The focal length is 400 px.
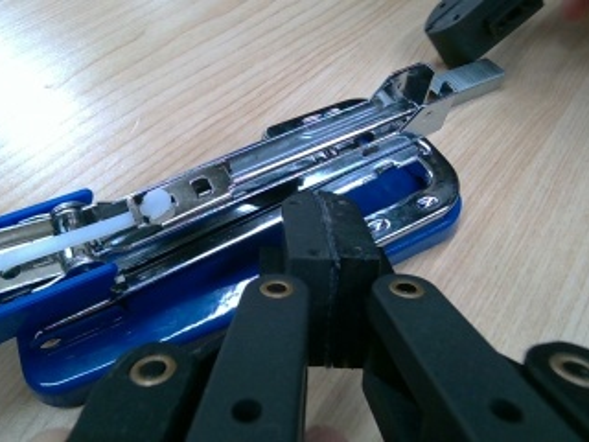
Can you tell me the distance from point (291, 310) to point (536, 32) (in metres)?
0.21

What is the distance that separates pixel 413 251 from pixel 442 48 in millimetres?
101

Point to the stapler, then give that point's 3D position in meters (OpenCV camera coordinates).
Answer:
(190, 229), at (-0.025, 0.002, 0.097)

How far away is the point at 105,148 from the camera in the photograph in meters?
0.15

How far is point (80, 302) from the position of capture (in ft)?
0.29

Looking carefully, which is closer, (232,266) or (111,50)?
(232,266)

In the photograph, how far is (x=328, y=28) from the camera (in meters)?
0.20

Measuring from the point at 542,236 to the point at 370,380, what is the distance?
9.3 centimetres

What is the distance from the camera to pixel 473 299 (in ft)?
0.39

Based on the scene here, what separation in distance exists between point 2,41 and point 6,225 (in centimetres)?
14.5

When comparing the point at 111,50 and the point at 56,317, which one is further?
the point at 111,50

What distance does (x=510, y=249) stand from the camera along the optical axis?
13.0 cm

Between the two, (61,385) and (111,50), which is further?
(111,50)

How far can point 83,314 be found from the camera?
0.09 metres

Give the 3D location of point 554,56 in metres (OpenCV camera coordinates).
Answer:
(0.121, -0.077, 0.191)

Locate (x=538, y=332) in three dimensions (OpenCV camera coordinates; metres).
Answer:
(0.069, 0.032, 0.115)

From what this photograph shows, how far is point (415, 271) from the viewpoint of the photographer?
4.89 inches

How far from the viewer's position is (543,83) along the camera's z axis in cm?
17.9
